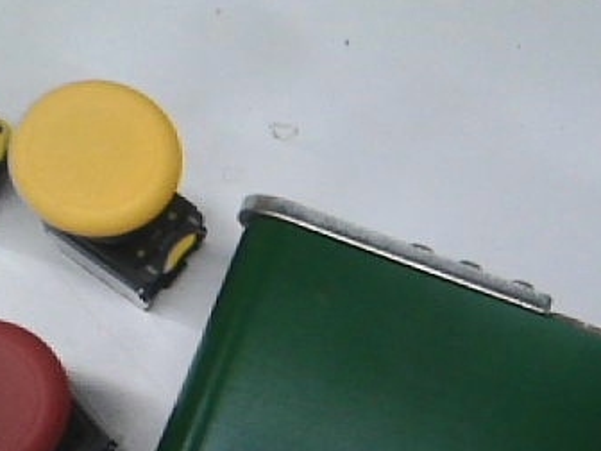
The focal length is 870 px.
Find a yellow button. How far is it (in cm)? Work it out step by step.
Position in the image: (93, 151)
Endpoints: (42, 97), (149, 219)
Apparent span = √((149 - 42)² + (219 - 97)²) = 162 px
True span ≈ 3.8 cm
Depth = focal length · true span / apparent span = 870 · 3.8 / 162 = 20.4 cm
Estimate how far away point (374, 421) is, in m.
0.210
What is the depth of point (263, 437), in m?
0.205
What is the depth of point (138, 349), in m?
0.272
